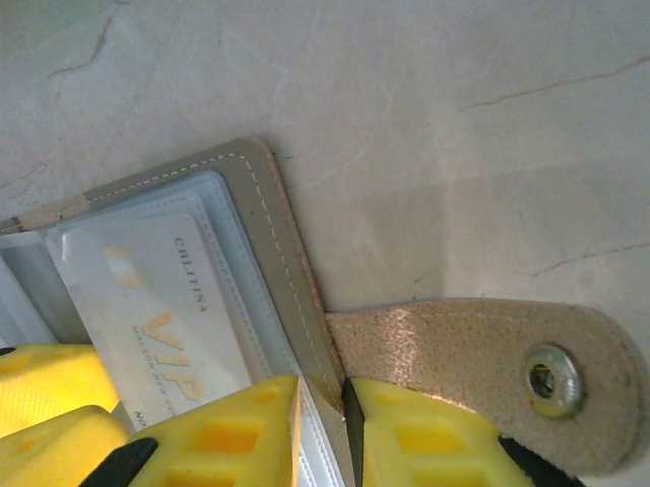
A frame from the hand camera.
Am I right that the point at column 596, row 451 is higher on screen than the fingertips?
no

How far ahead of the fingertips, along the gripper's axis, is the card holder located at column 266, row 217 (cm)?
0.6 centimeters

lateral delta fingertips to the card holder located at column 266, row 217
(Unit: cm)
left by 1.2 centimeters

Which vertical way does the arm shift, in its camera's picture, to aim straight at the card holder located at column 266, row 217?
up

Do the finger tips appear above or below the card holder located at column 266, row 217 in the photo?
below

